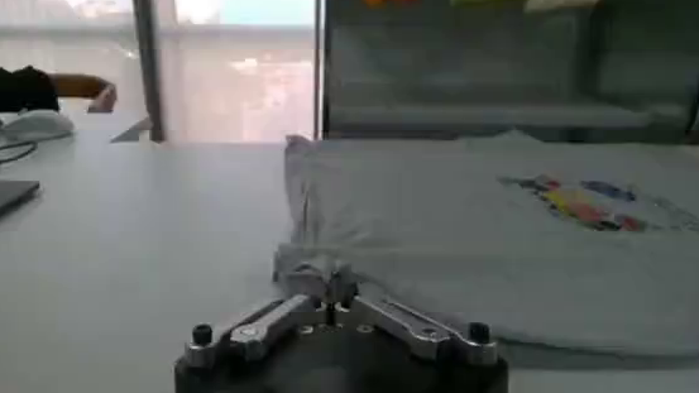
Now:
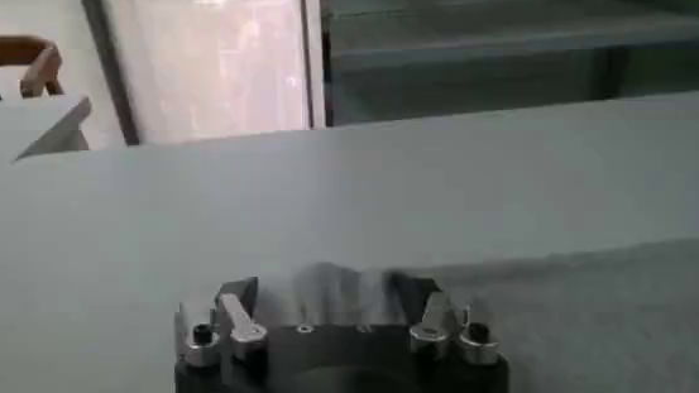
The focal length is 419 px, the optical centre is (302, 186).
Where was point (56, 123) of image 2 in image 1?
[133, 125]
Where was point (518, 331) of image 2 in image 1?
[376, 219]
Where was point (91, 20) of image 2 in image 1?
[144, 69]
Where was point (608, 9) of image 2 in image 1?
[563, 97]
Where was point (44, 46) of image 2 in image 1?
[106, 85]
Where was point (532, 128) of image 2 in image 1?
[439, 152]
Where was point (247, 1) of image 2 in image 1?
[273, 66]
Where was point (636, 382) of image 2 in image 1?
[419, 234]
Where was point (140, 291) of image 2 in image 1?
[189, 196]
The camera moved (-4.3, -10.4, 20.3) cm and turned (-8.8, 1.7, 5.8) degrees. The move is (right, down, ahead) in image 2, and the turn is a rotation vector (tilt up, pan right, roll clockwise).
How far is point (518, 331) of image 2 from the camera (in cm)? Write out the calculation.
In image 1: (376, 219)
Lens distortion: small
Without the rotation = (376, 219) rotated by (8.8, -1.7, -5.8) degrees = (363, 148)
Shift in y = 148 - 331 = -183 px
Pixels from centre = 148 - 186 = -38 px
Depth = (focal length * move down - pixels from centre * move ahead) / shift = (419 * (-10.4) - (-38) * 20.3) / (-183) = (-4357.6 - (-771.4)) / (-183) = -3586.2 / (-183) = 19.6 cm
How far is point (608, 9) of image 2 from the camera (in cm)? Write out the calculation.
In image 1: (563, 97)
Lens distortion: small
Without the rotation = (563, 97) rotated by (8.8, -1.7, -5.8) degrees = (545, 3)
Shift in x = 545 - 608 = -63 px
Pixels from centre = 545 - 302 = 243 px
Depth = (focal length * move right - pixels from centre * move ahead) / shift = (419 * (-4.3) - 243 * 20.3) / (-63) = (-1801.7 - 4932.9) / (-63) = -6734.6 / (-63) = 106.9 cm
